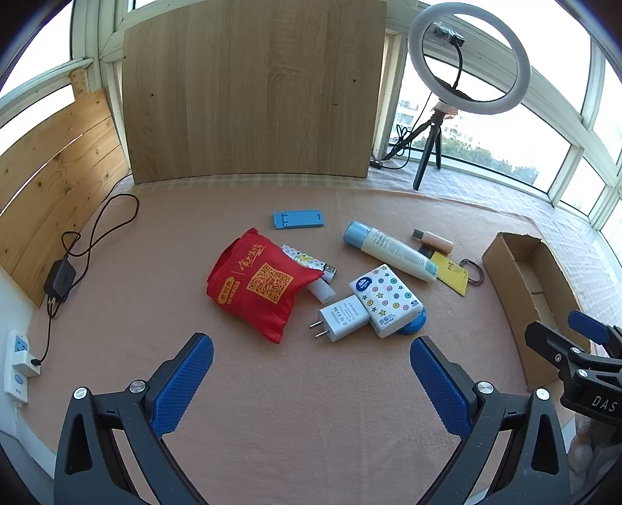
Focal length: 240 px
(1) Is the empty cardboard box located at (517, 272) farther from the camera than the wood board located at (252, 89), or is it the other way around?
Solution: the wood board
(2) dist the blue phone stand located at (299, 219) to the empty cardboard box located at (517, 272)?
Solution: 35.0 centimetres
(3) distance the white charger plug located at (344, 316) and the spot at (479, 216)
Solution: 42.4 centimetres
